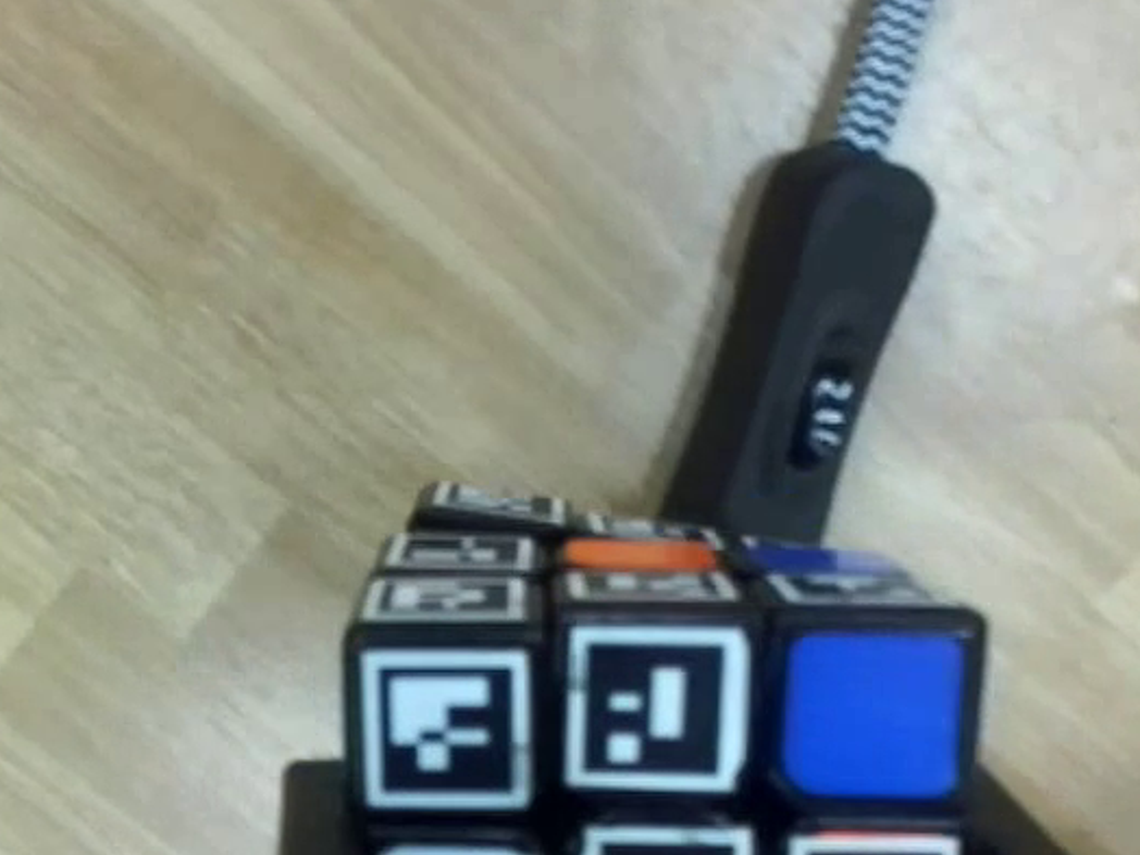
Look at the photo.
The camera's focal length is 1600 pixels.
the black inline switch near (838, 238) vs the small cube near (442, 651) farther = black inline switch
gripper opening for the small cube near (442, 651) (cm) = 1.7
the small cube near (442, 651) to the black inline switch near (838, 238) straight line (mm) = 90
